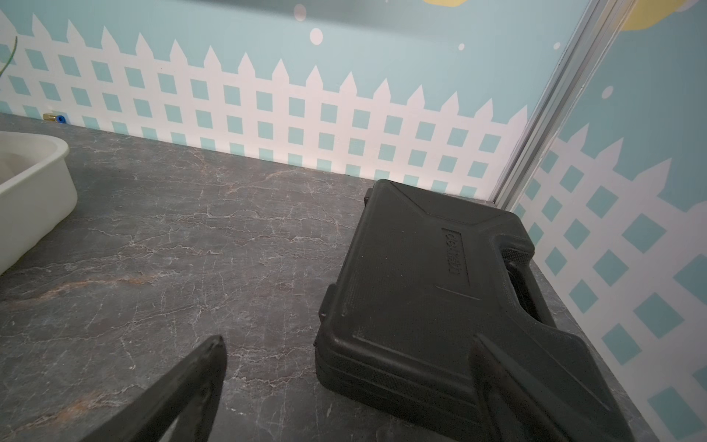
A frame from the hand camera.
**Question:** Align with the black case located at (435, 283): left or right?
**Answer:** right

**Question:** What's the forward offset of the black case from the fingertips along the tool axis?
**Answer:** roughly 9.6cm

